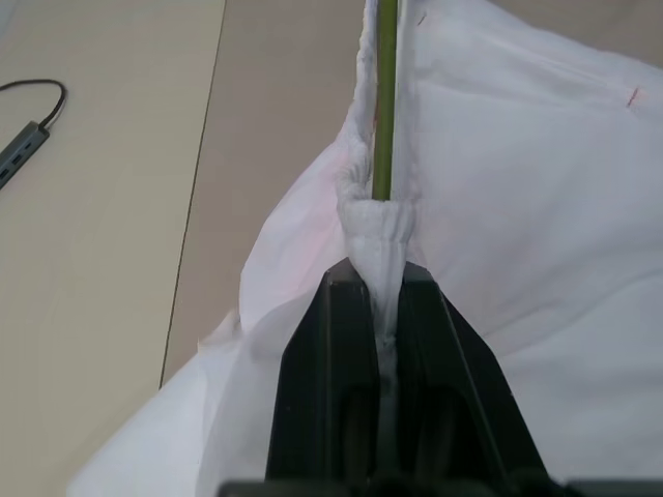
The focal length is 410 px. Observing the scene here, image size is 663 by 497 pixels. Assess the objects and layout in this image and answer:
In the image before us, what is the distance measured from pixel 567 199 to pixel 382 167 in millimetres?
183

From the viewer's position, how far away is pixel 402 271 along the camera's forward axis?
7.6 centimetres

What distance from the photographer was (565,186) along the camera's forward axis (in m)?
0.226

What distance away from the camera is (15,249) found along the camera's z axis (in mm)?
360

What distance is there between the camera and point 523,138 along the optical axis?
233 millimetres

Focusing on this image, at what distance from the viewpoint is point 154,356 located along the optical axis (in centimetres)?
26.0

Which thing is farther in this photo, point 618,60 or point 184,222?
point 184,222

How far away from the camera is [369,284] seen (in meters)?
0.075

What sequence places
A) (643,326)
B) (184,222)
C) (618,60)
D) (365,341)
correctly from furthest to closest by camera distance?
(184,222) > (618,60) > (643,326) > (365,341)

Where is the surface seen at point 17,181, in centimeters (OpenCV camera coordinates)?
(-31.8, -6.8, 40.3)

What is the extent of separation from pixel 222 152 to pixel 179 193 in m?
0.047

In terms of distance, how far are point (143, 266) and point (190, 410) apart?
0.127 metres

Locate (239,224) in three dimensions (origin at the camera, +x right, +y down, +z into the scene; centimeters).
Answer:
(-6.5, -1.8, 28.6)

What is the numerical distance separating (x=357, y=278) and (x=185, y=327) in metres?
0.217

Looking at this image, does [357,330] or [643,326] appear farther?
[643,326]

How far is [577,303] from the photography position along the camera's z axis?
0.201 m

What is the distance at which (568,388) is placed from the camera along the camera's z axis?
183 mm

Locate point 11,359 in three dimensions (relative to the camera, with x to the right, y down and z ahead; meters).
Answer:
(-0.243, 0.084, 0.303)

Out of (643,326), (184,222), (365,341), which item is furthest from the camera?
(184,222)

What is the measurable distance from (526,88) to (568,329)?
0.140 m

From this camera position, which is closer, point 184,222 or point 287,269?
point 287,269

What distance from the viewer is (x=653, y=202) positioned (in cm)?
20.9

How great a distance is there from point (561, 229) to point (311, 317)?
0.644 feet
